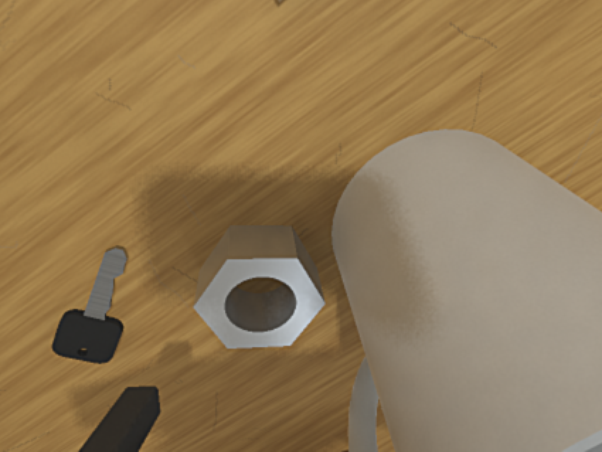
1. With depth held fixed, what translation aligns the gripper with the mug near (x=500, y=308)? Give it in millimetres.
right: 39 mm and up: 37 mm
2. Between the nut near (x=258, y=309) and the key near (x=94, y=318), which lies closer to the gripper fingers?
the nut
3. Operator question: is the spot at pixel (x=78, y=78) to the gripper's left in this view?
yes
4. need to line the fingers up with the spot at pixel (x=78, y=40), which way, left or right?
left
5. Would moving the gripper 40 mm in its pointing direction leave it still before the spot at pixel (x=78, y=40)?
no
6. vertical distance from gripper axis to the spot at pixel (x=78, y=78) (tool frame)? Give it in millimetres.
up: 84 mm
